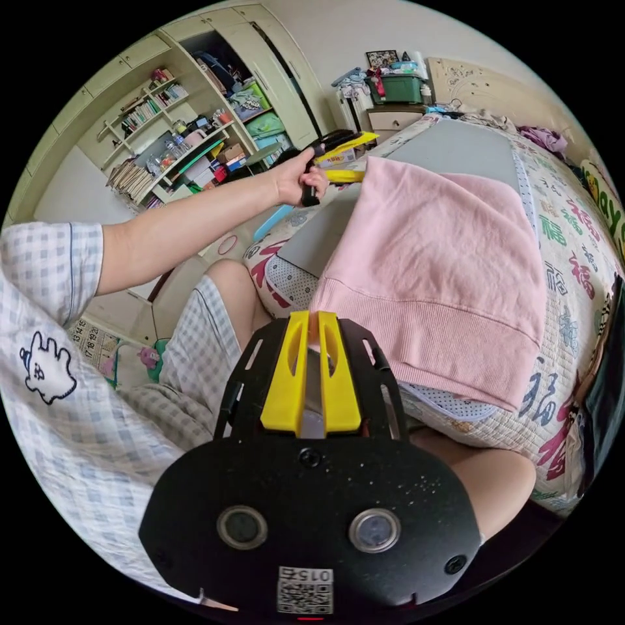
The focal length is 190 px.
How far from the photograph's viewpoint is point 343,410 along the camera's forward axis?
64mm

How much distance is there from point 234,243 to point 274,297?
1.609 meters

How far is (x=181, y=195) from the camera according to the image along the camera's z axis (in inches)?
53.11

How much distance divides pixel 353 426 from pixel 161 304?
9.966 ft

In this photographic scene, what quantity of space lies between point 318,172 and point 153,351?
145.3 cm

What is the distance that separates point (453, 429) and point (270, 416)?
0.331m

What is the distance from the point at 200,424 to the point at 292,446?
29.1cm

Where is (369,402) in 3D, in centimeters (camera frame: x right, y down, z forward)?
(2.2, 3.2, 6.6)

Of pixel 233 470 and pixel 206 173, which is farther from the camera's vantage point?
pixel 206 173

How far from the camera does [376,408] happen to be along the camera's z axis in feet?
0.210

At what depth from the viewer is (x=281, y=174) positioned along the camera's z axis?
268 millimetres

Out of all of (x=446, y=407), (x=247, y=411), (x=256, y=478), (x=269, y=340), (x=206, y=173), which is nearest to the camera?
(x=256, y=478)

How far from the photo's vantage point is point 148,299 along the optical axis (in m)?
2.237

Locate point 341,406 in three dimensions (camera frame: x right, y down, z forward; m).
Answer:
(0.010, 0.033, 0.066)

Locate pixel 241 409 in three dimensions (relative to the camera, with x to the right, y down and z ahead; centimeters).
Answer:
(-2.8, 3.4, 6.3)

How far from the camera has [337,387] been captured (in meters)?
0.073

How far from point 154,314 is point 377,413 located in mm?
3141

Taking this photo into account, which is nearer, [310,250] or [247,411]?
[247,411]

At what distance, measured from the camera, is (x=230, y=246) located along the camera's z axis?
5.544 ft

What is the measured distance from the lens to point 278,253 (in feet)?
1.408

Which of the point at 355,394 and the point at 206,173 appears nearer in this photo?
the point at 355,394

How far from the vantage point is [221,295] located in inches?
16.15

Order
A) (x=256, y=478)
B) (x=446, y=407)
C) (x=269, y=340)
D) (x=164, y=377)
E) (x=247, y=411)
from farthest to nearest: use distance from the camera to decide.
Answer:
(x=164, y=377), (x=446, y=407), (x=269, y=340), (x=247, y=411), (x=256, y=478)
